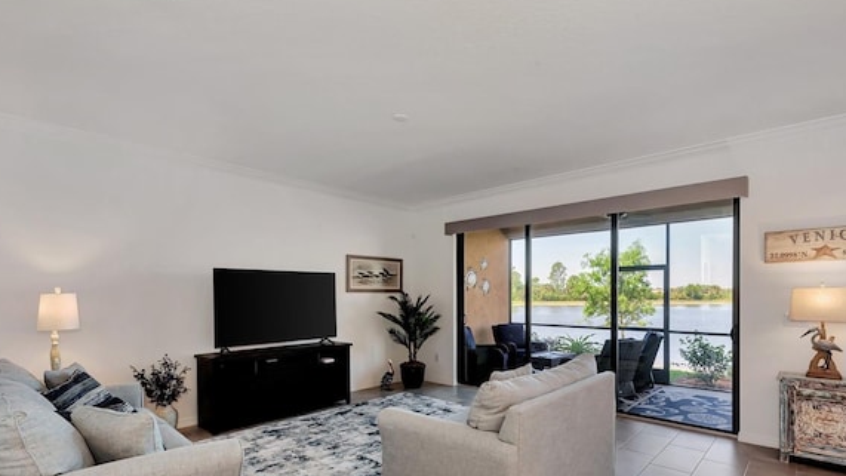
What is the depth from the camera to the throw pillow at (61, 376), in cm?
299.8
